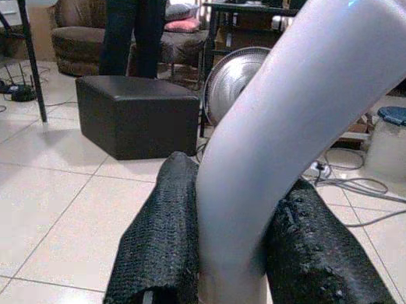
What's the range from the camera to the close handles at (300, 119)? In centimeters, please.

6.3 centimeters

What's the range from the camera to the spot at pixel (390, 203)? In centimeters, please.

118.8 centimeters

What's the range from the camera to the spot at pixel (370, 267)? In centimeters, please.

6.2 centimeters

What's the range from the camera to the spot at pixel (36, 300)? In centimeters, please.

74.3 centimeters

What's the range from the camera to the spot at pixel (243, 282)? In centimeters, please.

7.9 centimeters

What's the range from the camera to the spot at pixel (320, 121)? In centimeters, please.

6.4 centimeters

